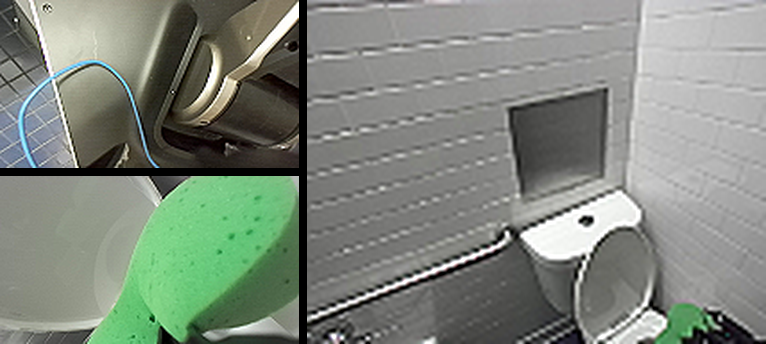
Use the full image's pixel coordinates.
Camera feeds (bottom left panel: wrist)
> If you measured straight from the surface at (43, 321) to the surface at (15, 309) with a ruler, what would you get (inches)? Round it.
It's about 2 in.
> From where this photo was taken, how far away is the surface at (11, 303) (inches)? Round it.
Roughly 10 in.
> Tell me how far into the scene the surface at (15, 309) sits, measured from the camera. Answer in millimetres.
It's roughly 263 mm from the lens.
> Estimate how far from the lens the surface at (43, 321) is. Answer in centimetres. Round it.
Depth: 29 cm.
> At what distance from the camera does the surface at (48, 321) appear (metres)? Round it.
I'd say 0.29 m.
